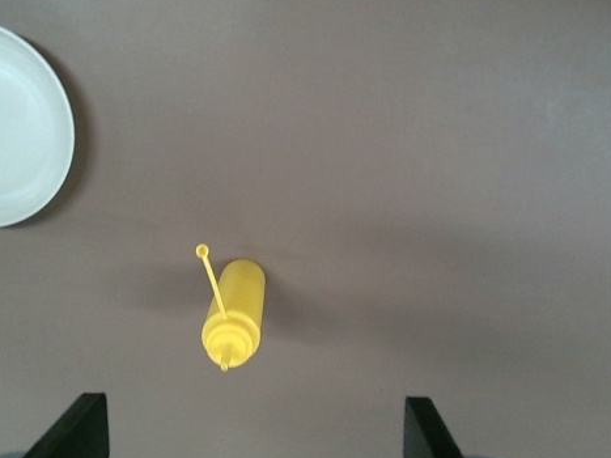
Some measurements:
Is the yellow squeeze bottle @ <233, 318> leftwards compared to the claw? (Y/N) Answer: Y
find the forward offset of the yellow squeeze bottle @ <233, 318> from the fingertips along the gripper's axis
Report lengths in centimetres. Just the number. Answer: 24.2
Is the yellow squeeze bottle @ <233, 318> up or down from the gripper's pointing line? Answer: down
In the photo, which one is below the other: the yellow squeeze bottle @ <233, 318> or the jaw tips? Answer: the jaw tips
